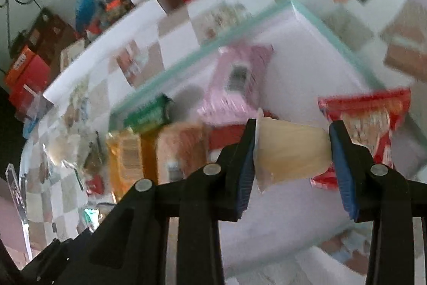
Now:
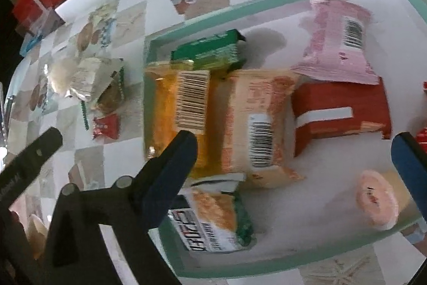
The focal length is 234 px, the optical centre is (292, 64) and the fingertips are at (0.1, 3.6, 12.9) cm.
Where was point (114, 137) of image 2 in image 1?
[101, 193]
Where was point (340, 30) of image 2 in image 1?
[224, 78]
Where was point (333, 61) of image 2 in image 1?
[221, 108]
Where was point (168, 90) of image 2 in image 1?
[115, 154]
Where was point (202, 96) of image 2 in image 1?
[137, 154]
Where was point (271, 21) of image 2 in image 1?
[194, 76]
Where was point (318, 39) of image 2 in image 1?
[209, 90]
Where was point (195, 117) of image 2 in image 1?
[134, 171]
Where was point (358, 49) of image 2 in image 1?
[238, 92]
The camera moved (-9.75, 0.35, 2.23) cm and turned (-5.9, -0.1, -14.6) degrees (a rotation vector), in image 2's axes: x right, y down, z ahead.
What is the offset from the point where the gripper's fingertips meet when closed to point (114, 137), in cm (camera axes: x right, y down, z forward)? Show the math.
In image 1: (101, 193)
Lens distortion: too large to triangulate
Depth by eye ~ 19.1 cm
Right of the camera ~ -19.4 cm
Down from the camera ~ 8.0 cm
From the fingertips = (right, down, depth) - fingertips = (-19.4, 8.0, 19.1) - (0.1, 3.6, 12.9) = (-19.5, 4.4, 6.2) cm
Between the fingers? no
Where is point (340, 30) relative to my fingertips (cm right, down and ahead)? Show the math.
In image 1: (224, 78)
Lens distortion: small
Corrected for the turn = (224, 78) rotated by (5.9, 0.1, 14.6) degrees = (226, 37)
Parallax in x = 226 - 340 = -114 px
Pixels from centre = 226 - 292 = -66 px
Depth = (focal length * move right - pixels from centre * move ahead) / parallax = (234 * (-9.75) - (-66) * 2.23) / (-114) = (-2281.5 - (-147.18)) / (-114) = -2134.32 / (-114) = 18.7 cm
Right of the camera = (x - centre x) * depth / focal length = (340 - 292) * 18.7 / 234 = 3.8 cm
Down from the camera = (y - centre y) * depth / focal length = (30 - 64) * 18.7 / 234 = -2.7 cm
From the fingertips = (right, down, depth) - fingertips = (3.8, -2.7, 18.7) - (0.1, 3.6, 12.9) = (3.7, -6.3, 5.8) cm
Between the fingers? no
